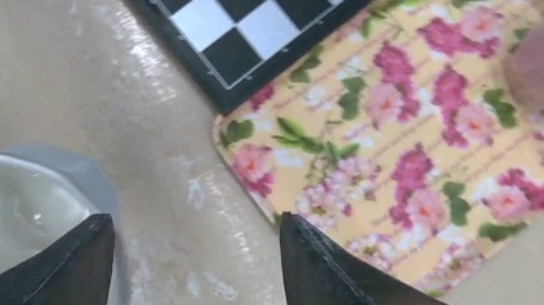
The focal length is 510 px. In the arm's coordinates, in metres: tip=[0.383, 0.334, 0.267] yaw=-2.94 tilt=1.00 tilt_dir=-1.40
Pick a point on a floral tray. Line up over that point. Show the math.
Floral tray: at (392, 138)
Where the gripper would land: (184, 223)
Gap right in the picture ≈ 0.164 m
Gap up in the picture ≈ 0.068 m
Picture right, in the arm's axes = (cos(yaw), sin(yaw)) = (cos(-2.94), sin(-2.94)) = (-0.980, -0.200)
Picture up, in the arm's axes = (-sin(yaw), cos(yaw)) = (0.200, -0.980)
Move = gap right · picture right + gap up · picture up = 0.164 · (-0.980, -0.200) + 0.068 · (0.200, -0.980) = (-0.147, -0.099) m
Goal = tip + move = (0.383, 0.334) + (-0.147, -0.099) = (0.236, 0.235) m
Distance to move = √((-0.147)² + (-0.099)²) = 0.177 m
Lined up before the move (within 0.02 m)? 0.177 ≥ 0.02, so no
